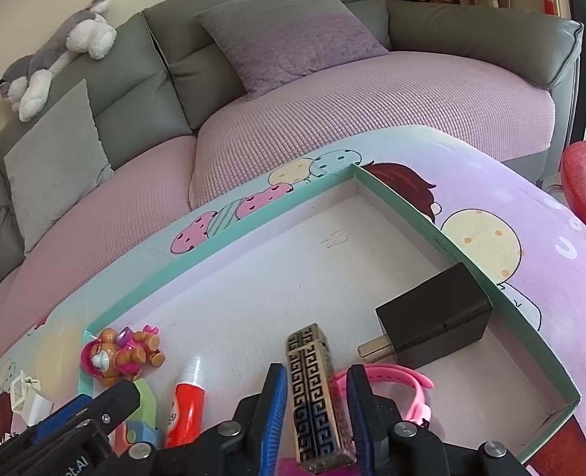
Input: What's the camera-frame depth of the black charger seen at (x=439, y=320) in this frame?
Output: Around 0.117m
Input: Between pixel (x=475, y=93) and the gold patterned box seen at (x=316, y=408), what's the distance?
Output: Around 0.583m
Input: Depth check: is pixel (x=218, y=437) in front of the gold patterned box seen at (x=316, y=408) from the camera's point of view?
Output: Yes
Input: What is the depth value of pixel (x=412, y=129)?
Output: Around 0.345m
